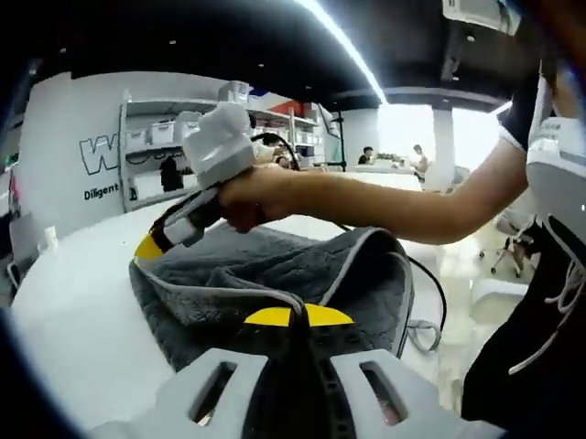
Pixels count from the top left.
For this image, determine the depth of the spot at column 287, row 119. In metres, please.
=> 3.585 metres
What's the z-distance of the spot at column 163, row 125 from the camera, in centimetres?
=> 157.8 centimetres
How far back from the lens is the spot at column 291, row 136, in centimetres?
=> 361.4 centimetres
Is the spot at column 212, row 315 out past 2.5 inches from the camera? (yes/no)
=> yes
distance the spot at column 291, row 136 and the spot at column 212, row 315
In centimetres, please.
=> 388.3 centimetres
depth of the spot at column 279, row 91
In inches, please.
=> 151.0 inches
